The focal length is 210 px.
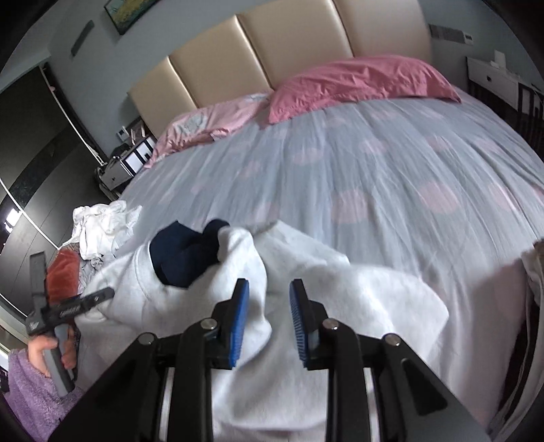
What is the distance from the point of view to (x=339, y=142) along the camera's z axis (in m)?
0.427

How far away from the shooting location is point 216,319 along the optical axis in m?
0.082

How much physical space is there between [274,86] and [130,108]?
1.168m

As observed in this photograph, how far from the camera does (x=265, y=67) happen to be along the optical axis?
33.40 inches

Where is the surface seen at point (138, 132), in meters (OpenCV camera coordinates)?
(-1.024, -0.712, 1.276)

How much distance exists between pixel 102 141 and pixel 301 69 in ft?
6.301

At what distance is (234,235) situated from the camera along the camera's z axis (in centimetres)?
18.5

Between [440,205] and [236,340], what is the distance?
31.7 cm

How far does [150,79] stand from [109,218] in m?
0.975

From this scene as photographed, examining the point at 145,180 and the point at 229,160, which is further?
the point at 145,180

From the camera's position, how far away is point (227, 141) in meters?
0.702

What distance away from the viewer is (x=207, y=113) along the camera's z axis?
952 mm

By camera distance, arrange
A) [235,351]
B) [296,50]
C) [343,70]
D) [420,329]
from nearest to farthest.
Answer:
[235,351] < [420,329] < [343,70] < [296,50]

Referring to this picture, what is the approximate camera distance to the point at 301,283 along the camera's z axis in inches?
4.45

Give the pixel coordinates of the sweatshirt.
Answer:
(357, 299)

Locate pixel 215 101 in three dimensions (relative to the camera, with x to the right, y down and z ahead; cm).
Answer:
(-31.2, -71.2, 103.3)

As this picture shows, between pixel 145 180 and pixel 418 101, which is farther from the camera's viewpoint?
pixel 145 180

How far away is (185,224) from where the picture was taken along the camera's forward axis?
1.473ft
